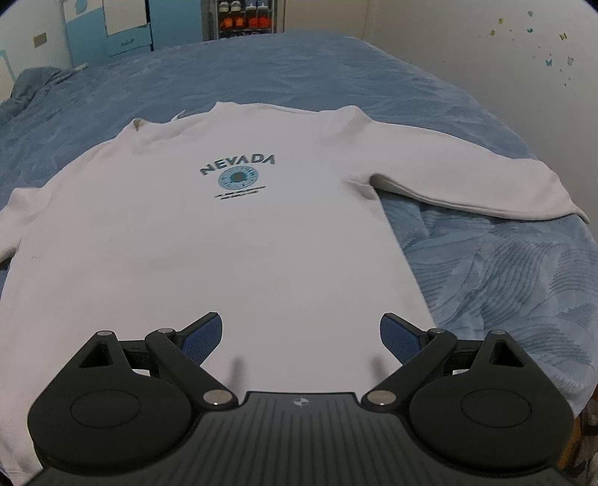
(1) camera to the spot at <294, 301> longer than camera to the spot at <337, 81>? Format: JSON
Solution: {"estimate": false}
(2) The spot at <376, 87> — depth in cm? Format: JSON
Solution: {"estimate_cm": 47.4}
(3) How far back from the spot at <294, 378> is the spot at <274, 100> along the optical axis in cm? Format: JSON
Solution: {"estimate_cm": 25.5}
(4) In this picture, how far from the camera is the spot at <165, 322> in cm? Format: JSON
Solution: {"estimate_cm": 19.7}
